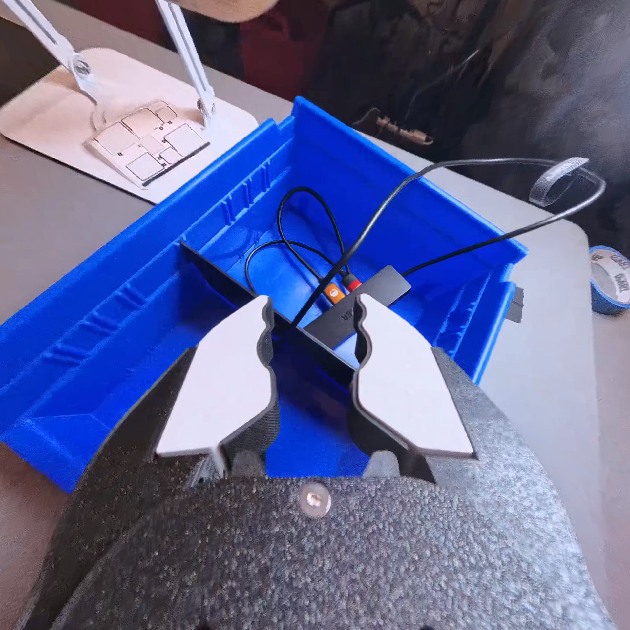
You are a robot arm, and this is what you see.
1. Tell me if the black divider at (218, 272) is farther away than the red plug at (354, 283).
no
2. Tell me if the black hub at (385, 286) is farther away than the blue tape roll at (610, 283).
no
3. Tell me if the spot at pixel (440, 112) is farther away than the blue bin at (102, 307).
yes
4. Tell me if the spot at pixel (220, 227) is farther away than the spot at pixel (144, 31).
no
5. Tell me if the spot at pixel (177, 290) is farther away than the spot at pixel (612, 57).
no
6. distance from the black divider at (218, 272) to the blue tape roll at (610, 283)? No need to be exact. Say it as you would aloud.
five hundred forty-two millimetres
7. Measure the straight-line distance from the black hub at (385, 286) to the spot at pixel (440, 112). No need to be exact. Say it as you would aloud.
one thousand six hundred seventy-three millimetres
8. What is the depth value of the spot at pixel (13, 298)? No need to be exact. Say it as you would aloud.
two hundred twenty millimetres
